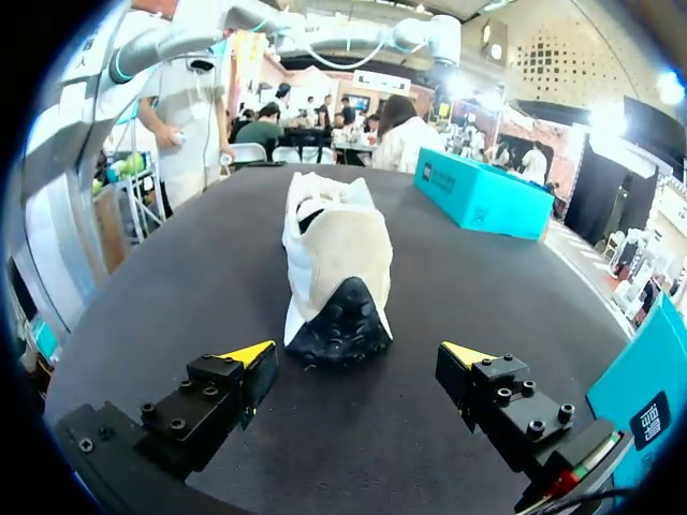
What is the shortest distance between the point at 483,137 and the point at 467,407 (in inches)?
214.16

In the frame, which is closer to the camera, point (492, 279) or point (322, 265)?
point (322, 265)

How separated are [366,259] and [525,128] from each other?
618.7 cm

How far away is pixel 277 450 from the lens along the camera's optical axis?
0.10 m

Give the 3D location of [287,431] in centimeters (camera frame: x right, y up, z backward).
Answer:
(-4.9, -11.6, -11.8)

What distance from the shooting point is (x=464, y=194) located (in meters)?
0.44

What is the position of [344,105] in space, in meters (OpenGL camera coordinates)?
(-0.299, 3.279, -3.850)

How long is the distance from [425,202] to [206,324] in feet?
1.86

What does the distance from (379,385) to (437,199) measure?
1.734 feet

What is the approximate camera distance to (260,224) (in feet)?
1.20

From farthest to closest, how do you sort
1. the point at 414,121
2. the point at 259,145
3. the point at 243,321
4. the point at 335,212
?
1. the point at 259,145
2. the point at 414,121
3. the point at 243,321
4. the point at 335,212

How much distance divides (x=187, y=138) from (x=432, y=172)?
1026 mm

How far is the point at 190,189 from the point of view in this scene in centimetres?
75.1

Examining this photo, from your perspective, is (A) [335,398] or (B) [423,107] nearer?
(A) [335,398]

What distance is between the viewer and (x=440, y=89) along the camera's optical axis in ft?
12.38

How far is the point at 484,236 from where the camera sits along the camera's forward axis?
1.467 feet

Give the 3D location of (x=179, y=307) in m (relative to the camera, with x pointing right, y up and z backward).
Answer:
(-0.196, -0.048, -0.188)

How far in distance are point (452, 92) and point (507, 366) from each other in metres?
5.79

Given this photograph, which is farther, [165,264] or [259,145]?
[259,145]

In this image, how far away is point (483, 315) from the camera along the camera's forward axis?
9.34 inches

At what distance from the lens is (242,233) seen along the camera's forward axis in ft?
1.09

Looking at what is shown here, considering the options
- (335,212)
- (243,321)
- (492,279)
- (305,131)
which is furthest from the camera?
(305,131)

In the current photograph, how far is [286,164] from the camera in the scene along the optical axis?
840 millimetres
